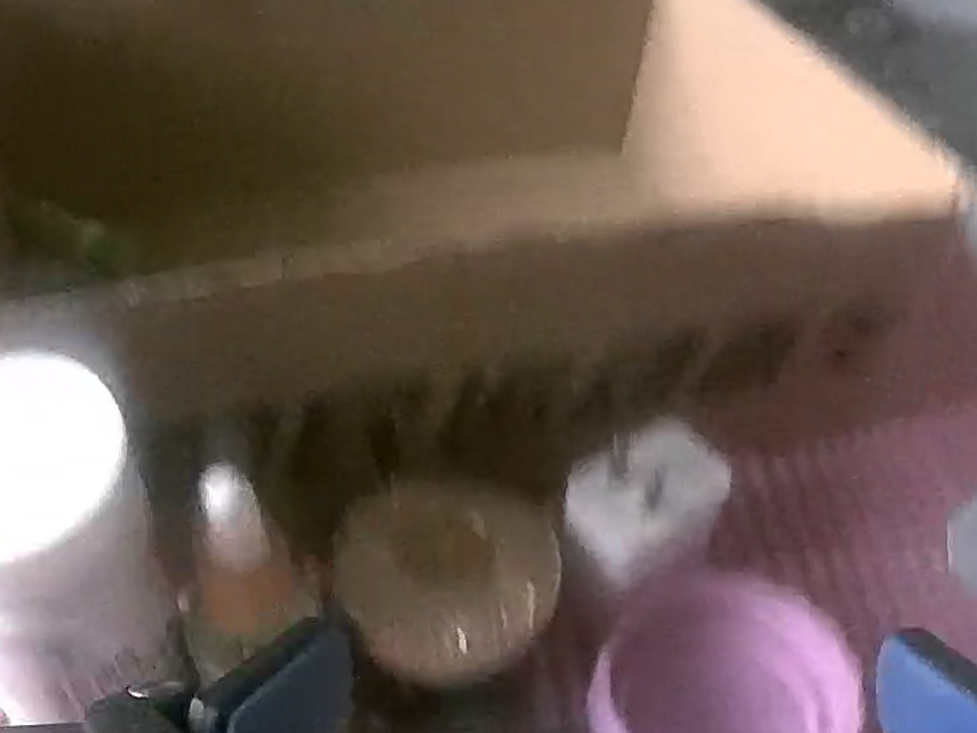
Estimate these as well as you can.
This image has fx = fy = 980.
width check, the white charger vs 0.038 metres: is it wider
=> yes
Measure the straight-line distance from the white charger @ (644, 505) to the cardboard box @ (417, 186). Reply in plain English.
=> The actual distance between the white charger @ (644, 505) and the cardboard box @ (417, 186) is close to 0.229 metres.
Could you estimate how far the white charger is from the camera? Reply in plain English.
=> The camera is separated from the white charger by 0.242 metres.
